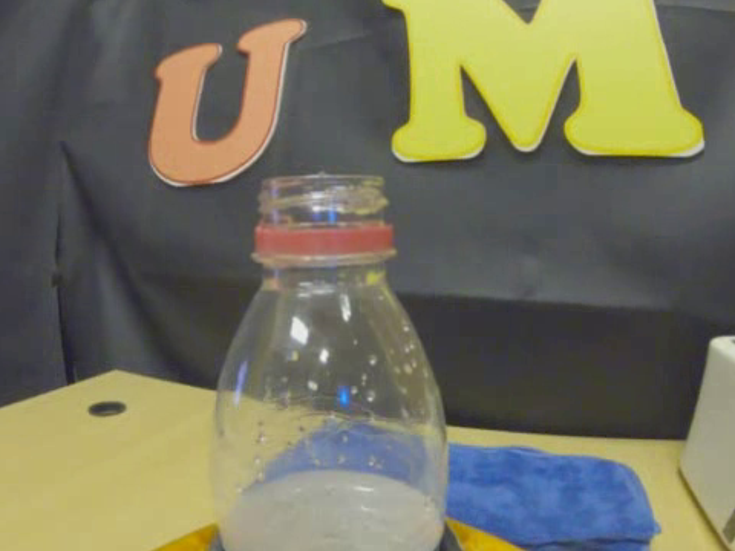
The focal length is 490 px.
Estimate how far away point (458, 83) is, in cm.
52.4
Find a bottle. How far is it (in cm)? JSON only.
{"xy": [326, 397], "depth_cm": 9.8}
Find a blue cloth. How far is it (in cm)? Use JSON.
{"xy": [564, 504], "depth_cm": 36.1}
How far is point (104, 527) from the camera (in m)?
0.36
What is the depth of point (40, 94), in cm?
90.0
